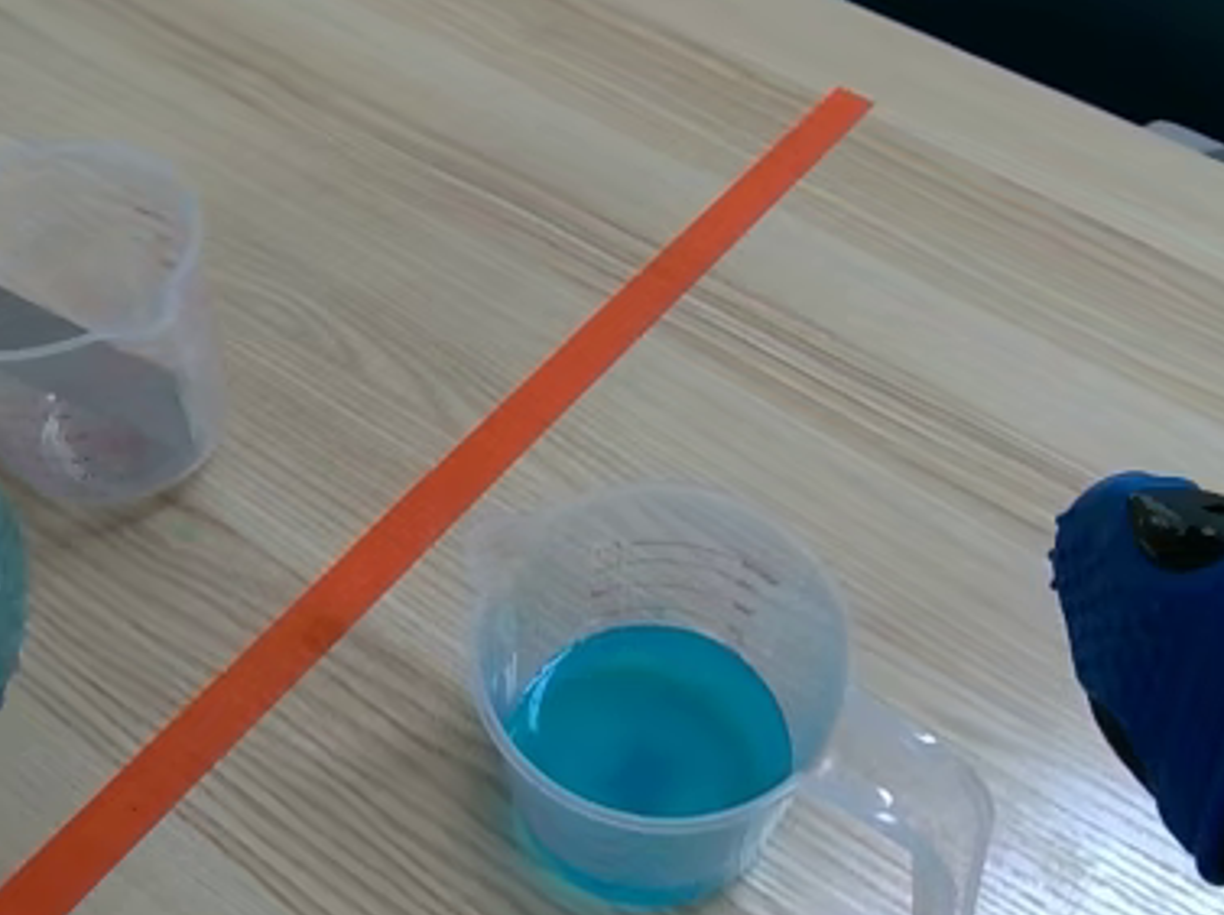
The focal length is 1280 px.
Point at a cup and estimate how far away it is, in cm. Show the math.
Pixel: (634, 569)
Opposite edges: (683, 901), (771, 525)
Size in the image = sqrt((771 - 683)^2 + (901 - 525)^2) = 386 px
Actual size ≈ 10.1 cm
Depth = focal length * actual size / size in the image = 1280 * 10.1 / 386 = 33.5 cm
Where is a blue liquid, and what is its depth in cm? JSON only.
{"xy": [650, 721], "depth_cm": 36.7}
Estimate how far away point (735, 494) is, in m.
0.437
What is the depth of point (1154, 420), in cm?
47.3
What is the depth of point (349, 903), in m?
0.346
